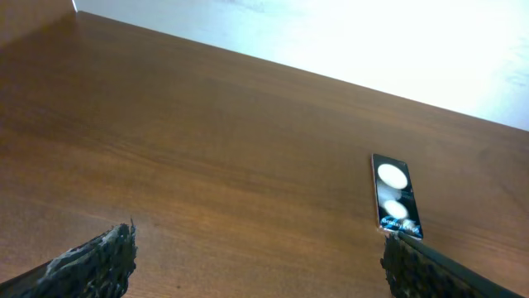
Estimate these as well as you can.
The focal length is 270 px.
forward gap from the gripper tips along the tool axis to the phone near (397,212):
27.4 centimetres
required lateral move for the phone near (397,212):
right
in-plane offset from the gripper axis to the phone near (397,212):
right 21.6 centimetres and down 21.0 centimetres
